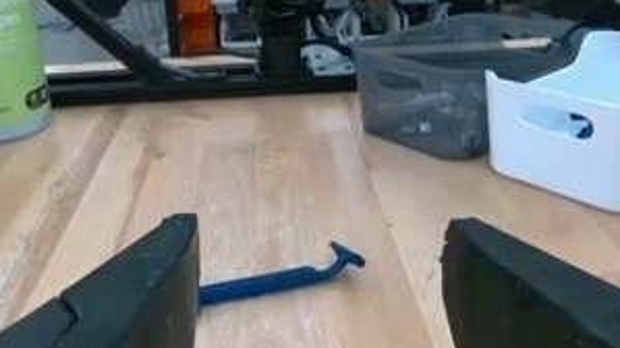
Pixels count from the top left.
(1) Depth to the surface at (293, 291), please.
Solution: 41.7 cm
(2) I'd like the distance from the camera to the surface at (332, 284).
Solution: 42.3 cm
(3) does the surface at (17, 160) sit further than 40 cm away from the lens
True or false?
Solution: True
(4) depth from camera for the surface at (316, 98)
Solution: 74.5 cm
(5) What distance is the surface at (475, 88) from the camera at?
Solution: 55.1 cm
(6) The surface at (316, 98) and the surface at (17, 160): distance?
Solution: 31.9 cm
